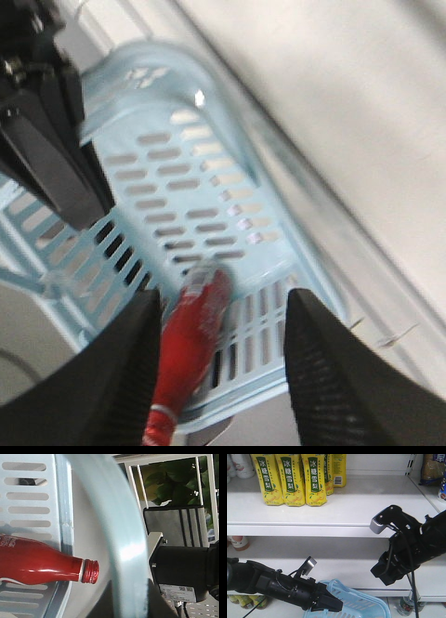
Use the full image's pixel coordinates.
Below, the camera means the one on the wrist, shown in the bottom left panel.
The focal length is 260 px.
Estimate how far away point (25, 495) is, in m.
0.286
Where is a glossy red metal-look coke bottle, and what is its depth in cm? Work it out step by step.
Location: (23, 561)
Edge pixels: (27, 584), (33, 540)
Span in the image = √((33 − 27)² + (584 − 540)²) = 44 px
True span ≈ 4.7 cm
Depth = focal length × true span / span in the image = 260 × 4.7 / 44 = 27.8 cm
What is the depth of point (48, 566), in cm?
27.0
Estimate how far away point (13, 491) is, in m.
0.286
